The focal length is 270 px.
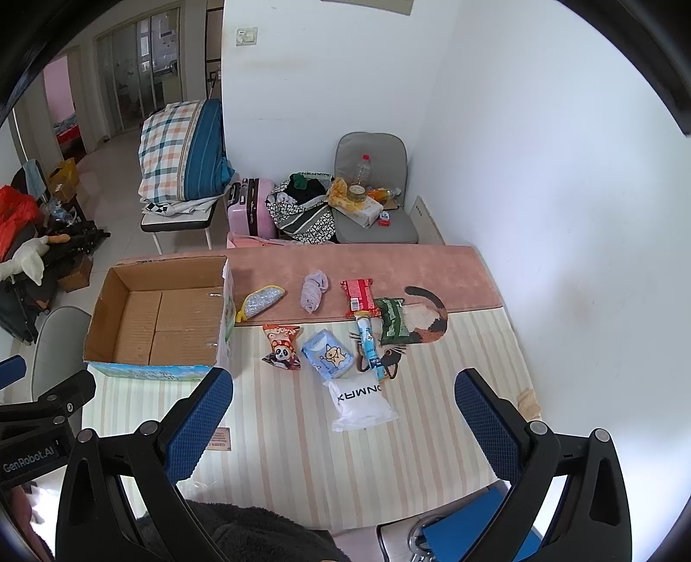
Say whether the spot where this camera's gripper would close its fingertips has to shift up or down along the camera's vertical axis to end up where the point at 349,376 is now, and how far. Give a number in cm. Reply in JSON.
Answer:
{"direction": "down", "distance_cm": 14.7}

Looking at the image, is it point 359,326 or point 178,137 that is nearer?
point 359,326

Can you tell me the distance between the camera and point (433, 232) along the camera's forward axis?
119.3cm

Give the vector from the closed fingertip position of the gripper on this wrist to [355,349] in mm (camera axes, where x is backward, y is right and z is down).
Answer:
(-482, 29, 96)

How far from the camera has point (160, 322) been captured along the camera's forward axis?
21.49 inches

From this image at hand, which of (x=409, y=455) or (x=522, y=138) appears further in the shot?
(x=522, y=138)

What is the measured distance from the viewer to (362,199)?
4.146 feet

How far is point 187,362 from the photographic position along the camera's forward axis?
513 mm

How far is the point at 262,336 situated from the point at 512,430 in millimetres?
580

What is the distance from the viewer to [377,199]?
136.2cm

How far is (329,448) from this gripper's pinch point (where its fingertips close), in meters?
0.448

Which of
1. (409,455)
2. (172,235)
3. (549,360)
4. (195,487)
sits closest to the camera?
(195,487)

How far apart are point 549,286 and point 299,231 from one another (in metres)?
1.084

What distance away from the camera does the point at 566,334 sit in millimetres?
520

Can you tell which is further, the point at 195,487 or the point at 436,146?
the point at 436,146

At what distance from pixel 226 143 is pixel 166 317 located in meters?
1.045

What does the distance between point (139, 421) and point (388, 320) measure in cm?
64.2

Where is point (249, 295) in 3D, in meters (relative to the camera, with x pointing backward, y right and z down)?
(-0.603, -0.220, 0.005)

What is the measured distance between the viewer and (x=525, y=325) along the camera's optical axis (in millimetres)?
683

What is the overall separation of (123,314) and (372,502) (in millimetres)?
754

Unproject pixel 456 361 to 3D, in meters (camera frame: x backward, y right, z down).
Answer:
(-0.636, 0.297, 0.178)

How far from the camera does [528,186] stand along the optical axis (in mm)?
615

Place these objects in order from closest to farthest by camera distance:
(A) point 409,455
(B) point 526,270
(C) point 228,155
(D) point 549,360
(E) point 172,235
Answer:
(A) point 409,455
(D) point 549,360
(B) point 526,270
(C) point 228,155
(E) point 172,235

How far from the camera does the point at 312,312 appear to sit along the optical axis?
0.645m

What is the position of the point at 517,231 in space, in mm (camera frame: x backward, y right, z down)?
(-694, 553, -196)

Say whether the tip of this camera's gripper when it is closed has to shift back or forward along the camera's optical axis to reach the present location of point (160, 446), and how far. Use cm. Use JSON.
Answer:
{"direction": "back", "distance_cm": 7.5}

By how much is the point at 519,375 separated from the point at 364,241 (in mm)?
884
